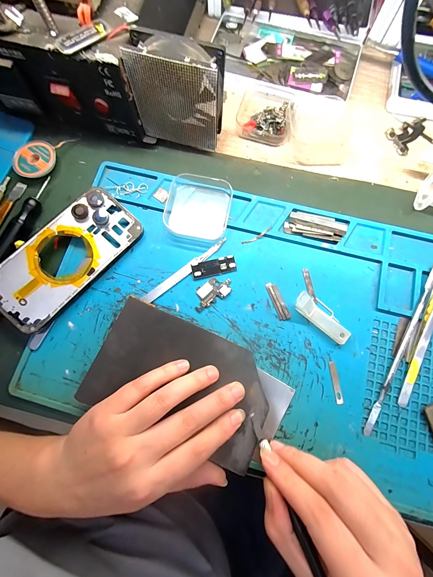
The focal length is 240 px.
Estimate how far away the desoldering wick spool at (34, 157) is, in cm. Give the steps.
Endpoints: (12, 159), (56, 159)
Physical size: about 4.7 cm
Size in pixels = 56 - 12 = 44 px
Depth = focal length * physical size / size in pixels = 240 * 4.7 / 44 = 25.6 cm
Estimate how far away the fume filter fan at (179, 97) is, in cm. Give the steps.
Endpoints: (172, 33), (172, 142)
Physical size: about 10.4 cm
Size in pixels = 142 - 33 = 109 px
Depth = focal length * physical size / size in pixels = 240 * 10.4 / 109 = 22.9 cm
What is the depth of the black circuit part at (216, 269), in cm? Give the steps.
Endpoints: (191, 272), (236, 263)
Physical size: about 4.5 cm
Size in pixels = sqrt((236 - 191)^2 + (272 - 263)^2) = 46 px
Depth = focal length * physical size / size in pixels = 240 * 4.5 / 46 = 23.5 cm
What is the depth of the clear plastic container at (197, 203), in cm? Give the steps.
Endpoints: (166, 201), (229, 213)
Physical size: about 6.5 cm
Size in pixels = sqrt((229 - 166)^2 + (213 - 201)^2) = 64 px
Depth = focal length * physical size / size in pixels = 240 * 6.5 / 64 = 24.4 cm
